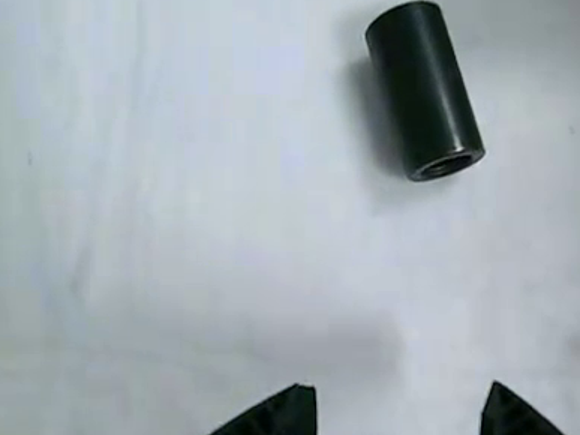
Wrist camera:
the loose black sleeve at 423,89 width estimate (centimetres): 2
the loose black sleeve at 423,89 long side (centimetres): 4
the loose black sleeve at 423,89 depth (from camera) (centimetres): 15
